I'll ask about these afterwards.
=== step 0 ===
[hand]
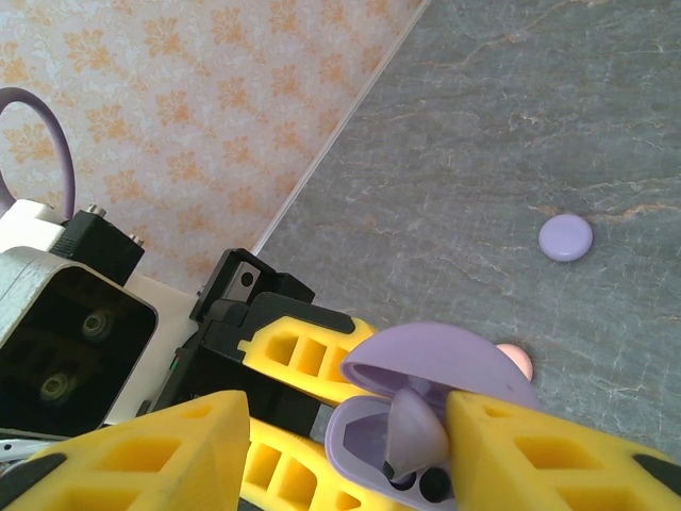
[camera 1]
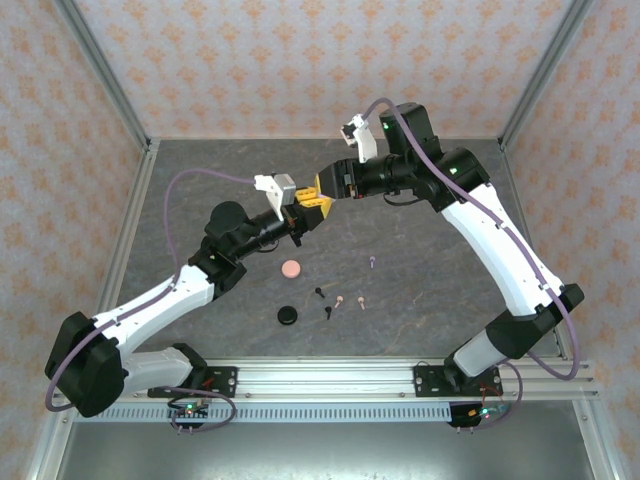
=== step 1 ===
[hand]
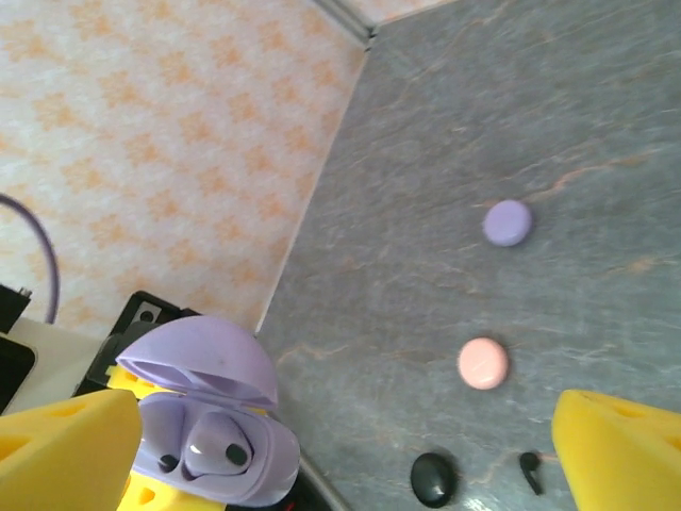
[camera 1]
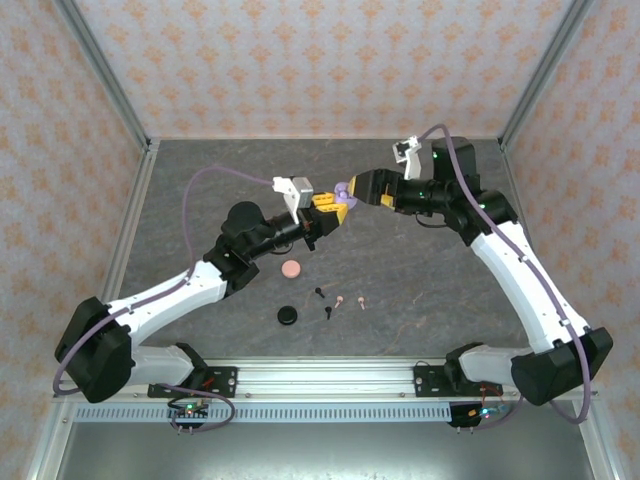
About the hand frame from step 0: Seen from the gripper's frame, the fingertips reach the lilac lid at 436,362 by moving 0.020 meters right, 0.010 meters up and 0.004 meters forward.
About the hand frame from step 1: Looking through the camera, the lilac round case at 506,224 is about 0.428 meters away.
